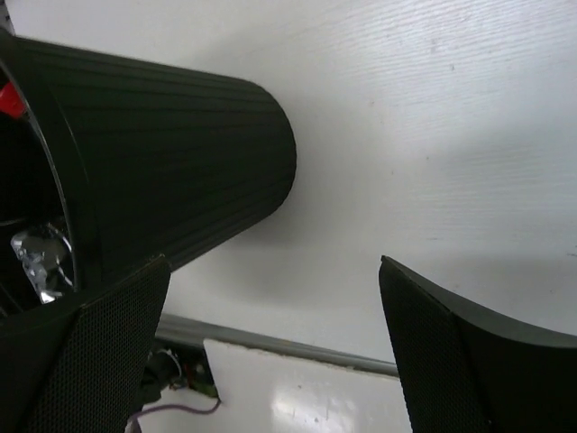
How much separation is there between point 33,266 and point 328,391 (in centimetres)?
38.4

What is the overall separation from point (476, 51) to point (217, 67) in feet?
0.96

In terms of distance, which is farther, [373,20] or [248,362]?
[248,362]

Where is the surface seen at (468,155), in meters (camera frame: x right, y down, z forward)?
(0.162, -0.060, 0.316)

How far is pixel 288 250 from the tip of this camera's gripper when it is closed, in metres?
0.31

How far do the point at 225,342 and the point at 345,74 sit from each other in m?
0.45

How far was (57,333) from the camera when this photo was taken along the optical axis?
7.7 cm

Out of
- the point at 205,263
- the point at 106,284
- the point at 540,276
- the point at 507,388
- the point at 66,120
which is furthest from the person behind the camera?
the point at 205,263

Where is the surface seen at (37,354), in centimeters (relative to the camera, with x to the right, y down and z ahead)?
(-5.1, 2.7, 7.1)

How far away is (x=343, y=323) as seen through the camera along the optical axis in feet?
1.45

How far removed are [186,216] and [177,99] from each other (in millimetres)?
90

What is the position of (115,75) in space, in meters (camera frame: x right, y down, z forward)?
(-0.117, -0.099, 0.236)

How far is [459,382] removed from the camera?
0.08 m

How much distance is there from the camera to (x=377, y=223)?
383 mm

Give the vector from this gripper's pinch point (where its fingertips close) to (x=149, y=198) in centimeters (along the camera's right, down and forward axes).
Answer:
(-8.7, -3.2, 8.5)

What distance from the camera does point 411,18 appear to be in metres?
0.31

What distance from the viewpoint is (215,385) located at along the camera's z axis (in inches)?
25.00

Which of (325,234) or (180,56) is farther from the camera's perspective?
(180,56)

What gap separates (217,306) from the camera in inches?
22.66

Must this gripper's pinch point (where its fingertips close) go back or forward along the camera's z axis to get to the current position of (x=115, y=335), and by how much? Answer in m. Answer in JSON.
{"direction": "back", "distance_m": 0.047}

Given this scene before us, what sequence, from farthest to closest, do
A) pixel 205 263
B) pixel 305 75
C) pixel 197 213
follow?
1. pixel 205 263
2. pixel 305 75
3. pixel 197 213

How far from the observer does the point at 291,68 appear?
388 millimetres

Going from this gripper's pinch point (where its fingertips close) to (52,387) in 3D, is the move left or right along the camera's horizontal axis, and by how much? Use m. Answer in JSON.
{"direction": "left", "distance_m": 0.045}

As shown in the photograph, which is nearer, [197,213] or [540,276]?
[197,213]

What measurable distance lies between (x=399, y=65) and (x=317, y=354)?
36.9 centimetres

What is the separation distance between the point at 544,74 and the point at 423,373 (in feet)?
0.93

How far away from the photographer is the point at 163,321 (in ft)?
2.24
